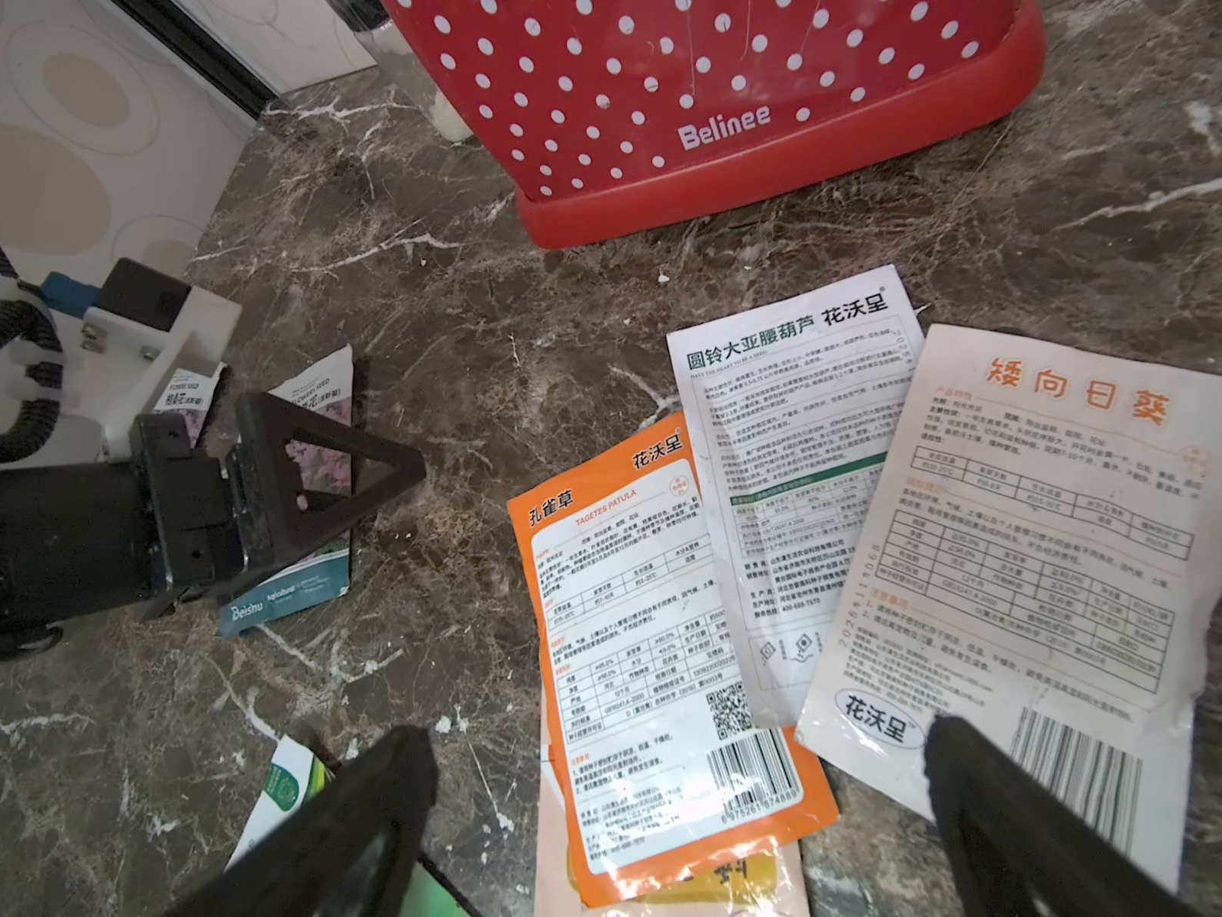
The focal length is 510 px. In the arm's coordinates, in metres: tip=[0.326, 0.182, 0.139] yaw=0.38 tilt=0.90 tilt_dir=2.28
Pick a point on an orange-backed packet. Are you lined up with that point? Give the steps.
Orange-backed packet: at (661, 633)
Going straight down, the gripper lands at: (794, 708)
Gap right in the image ≈ -0.054 m
Gap up in the image ≈ 0.026 m
Image right, in the arm's axes = (cos(yaw), sin(yaw)) = (cos(0.38), sin(0.38)) = (0.929, 0.371)
Image up, in the arm's axes = (-sin(yaw), cos(yaw)) = (-0.371, 0.929)
Move = gap right * image right + gap up * image up = -0.054 * (0.929, 0.371) + 0.026 * (-0.371, 0.929) = (-0.060, 0.004) m
Target = tip + move = (0.326, 0.182) + (-0.060, 0.004) = (0.266, 0.186) m
Length of the move = sqrt((-0.060)^2 + 0.004^2) = 0.060 m
Lined up (within 0.02 m)? 0.060 >= 0.02, so no
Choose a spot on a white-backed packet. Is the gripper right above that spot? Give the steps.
White-backed packet: at (794, 493)
Going straight down, the gripper lands at: (794, 708)
Gap right in the image ≈ 0.005 m
Gap up in the image ≈ 0.080 m
Image right, in the arm's axes = (cos(yaw), sin(yaw)) = (cos(0.38), sin(0.38)) = (0.929, 0.371)
Image up, in the arm's axes = (-sin(yaw), cos(yaw)) = (-0.371, 0.929)
Move = gap right * image right + gap up * image up = 0.005 * (0.929, 0.371) + 0.080 * (-0.371, 0.929) = (-0.025, 0.076) m
Target = tip + move = (0.326, 0.182) + (-0.025, 0.076) = (0.301, 0.258) m
Length of the move = sqrt((-0.025)^2 + 0.076^2) = 0.080 m
Lined up (within 0.02 m)? 0.080 >= 0.02, so no
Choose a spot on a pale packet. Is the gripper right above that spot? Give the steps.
Pale packet: at (1042, 556)
Going straight down, the gripper lands at: (794, 708)
Gap right in the image ≈ 0.091 m
Gap up in the image ≈ 0.049 m
Image right, in the arm's axes = (cos(yaw), sin(yaw)) = (cos(0.38), sin(0.38)) = (0.929, 0.371)
Image up, in the arm's axes = (-sin(yaw), cos(yaw)) = (-0.371, 0.929)
Move = gap right * image right + gap up * image up = 0.091 * (0.929, 0.371) + 0.049 * (-0.371, 0.929) = (0.066, 0.079) m
Target = tip + move = (0.326, 0.182) + (0.066, 0.079) = (0.392, 0.261) m
Length of the move = sqrt(0.066^2 + 0.079^2) = 0.103 m
Lined up (within 0.02 m)? 0.103 >= 0.02, so no
